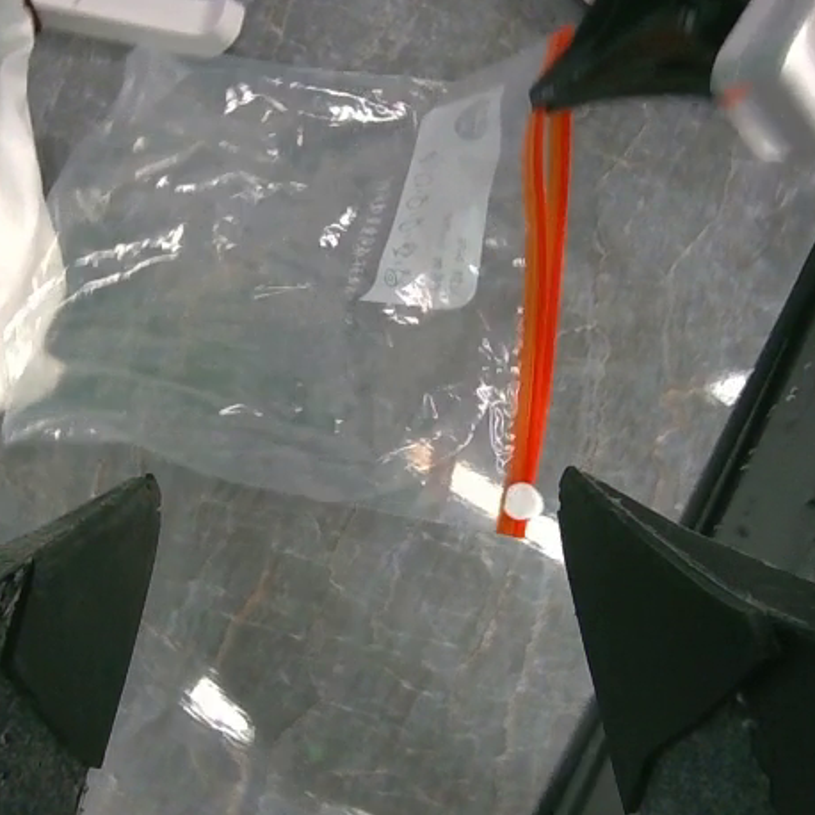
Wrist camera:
Operator: Is the white bar near x=132, y=8 less than 20 centimetres away from the gripper tips or not? True or false?
Robot: false
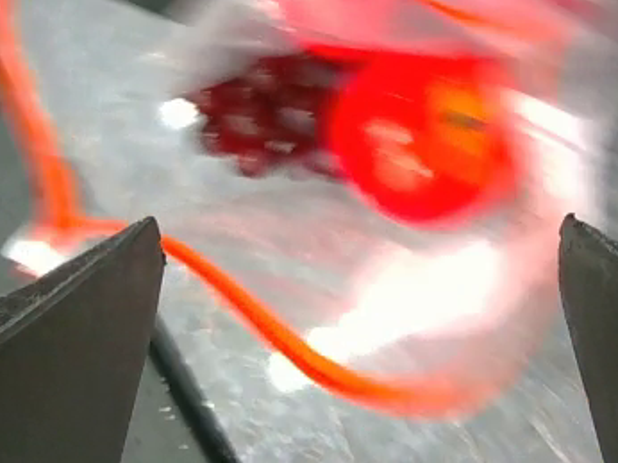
Operator: Is the grapes near x=256, y=115 less than 40 centimetres away from the gripper tips or not? True or false?
Robot: true
